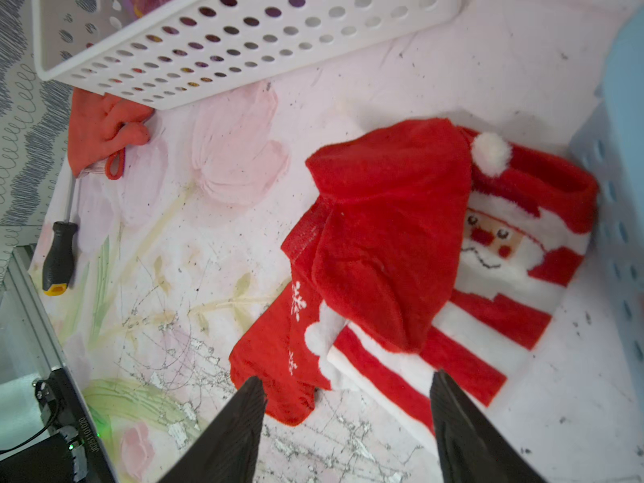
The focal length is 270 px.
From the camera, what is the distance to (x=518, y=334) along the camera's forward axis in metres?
0.12

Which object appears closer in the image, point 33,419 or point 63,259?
point 63,259

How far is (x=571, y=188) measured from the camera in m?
0.11

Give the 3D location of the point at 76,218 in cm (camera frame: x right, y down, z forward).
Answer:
(-30.8, -2.8, 36.9)

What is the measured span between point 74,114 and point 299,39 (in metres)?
0.30

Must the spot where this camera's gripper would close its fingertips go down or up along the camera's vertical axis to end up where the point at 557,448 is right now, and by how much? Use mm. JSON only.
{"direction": "down", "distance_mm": 50}

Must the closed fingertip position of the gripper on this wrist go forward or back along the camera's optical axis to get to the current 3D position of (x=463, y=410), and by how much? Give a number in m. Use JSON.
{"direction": "back", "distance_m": 0.024}

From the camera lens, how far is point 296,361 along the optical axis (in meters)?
0.18

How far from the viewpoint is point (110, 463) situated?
33.9 cm

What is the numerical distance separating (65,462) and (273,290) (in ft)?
1.14

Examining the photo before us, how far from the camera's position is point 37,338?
429 mm

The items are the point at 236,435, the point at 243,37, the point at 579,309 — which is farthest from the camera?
the point at 243,37

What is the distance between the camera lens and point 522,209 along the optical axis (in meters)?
0.13

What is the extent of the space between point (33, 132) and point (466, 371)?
1.821ft

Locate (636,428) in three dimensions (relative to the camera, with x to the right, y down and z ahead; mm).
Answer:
(145, 80, 114)

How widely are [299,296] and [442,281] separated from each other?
0.09m

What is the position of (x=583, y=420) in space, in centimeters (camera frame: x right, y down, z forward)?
(12.9, 8.2, 12.4)

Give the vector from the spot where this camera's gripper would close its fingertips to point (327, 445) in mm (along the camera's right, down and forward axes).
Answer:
(-4, 87, 100)

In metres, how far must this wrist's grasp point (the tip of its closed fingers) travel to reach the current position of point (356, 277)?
0.05

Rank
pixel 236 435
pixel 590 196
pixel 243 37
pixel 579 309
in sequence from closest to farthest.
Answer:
pixel 236 435 → pixel 590 196 → pixel 579 309 → pixel 243 37

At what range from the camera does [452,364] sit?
123 millimetres

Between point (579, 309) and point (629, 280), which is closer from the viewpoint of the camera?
point (629, 280)

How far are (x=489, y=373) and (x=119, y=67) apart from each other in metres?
0.28

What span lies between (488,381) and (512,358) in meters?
0.01

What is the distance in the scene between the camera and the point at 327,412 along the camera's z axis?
0.20 meters

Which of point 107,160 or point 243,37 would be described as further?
point 107,160

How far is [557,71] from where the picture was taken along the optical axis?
0.12 meters
